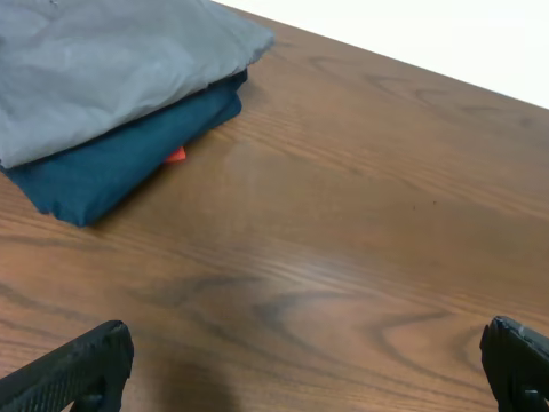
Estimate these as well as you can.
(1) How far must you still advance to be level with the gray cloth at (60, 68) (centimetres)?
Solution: Approximately 25.6 centimetres
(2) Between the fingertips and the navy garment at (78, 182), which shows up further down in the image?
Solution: The fingertips
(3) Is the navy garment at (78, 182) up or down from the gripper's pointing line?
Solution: Down
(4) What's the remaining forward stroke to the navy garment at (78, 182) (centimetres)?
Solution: Approximately 21.0 centimetres
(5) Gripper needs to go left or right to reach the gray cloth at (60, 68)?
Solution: Left
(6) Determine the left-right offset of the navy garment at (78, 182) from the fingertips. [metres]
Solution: Left 0.189 metres
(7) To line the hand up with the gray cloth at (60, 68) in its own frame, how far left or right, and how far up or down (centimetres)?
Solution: Left 20.8 centimetres / up 4.1 centimetres
